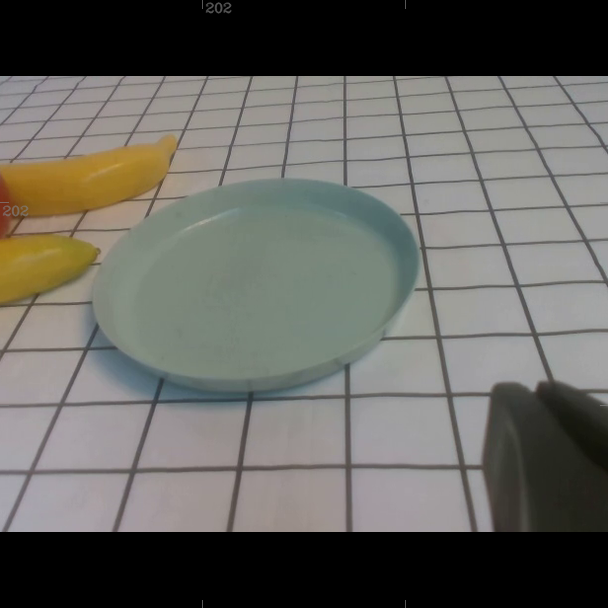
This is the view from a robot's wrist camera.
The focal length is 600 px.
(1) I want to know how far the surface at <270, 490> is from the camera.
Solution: 0.260 m.
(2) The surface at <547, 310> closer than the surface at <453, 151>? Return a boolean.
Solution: True
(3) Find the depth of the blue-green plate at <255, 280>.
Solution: 0.374 m.
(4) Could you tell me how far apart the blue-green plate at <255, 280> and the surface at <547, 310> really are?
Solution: 0.171 m.
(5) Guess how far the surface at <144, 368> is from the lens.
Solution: 0.326 m.
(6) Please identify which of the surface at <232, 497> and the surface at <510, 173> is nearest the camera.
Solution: The surface at <232, 497>.
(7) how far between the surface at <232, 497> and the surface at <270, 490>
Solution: 0.017 m.
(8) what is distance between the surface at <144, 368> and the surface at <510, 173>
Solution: 0.302 m.
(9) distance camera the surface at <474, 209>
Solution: 0.418 m.
